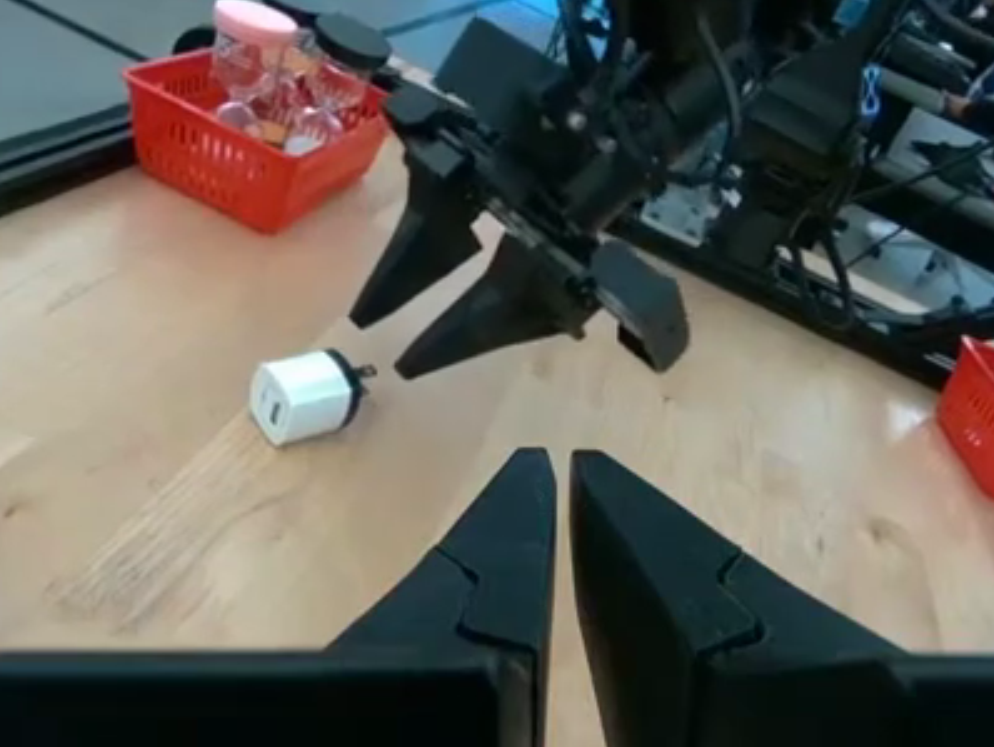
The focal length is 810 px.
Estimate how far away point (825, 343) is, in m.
0.600
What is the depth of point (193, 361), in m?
0.350
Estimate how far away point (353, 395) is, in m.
0.332
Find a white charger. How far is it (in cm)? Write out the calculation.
Pixel: (308, 388)
Edge pixels: (250, 409), (364, 383)
Span in pixels = √((364 - 250)² + (409 - 383)²) = 117 px
Actual span ≈ 4.7 cm
Depth = focal length · actual span / span in pixels = 810 · 4.7 / 117 = 32.5 cm
